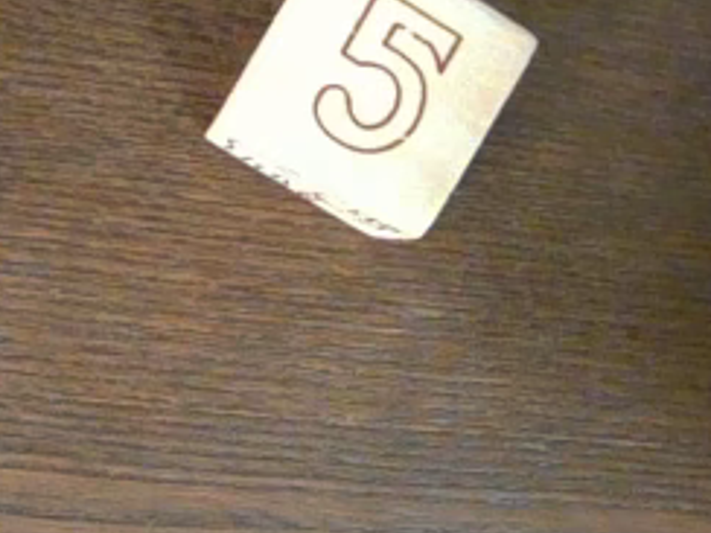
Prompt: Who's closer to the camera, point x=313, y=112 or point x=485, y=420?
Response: point x=313, y=112

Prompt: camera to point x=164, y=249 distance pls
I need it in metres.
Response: 0.146

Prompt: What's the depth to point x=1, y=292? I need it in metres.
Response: 0.141

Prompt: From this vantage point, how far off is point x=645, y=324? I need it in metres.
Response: 0.162

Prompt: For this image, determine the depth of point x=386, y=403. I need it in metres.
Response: 0.154

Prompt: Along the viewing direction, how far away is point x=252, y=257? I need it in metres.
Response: 0.149

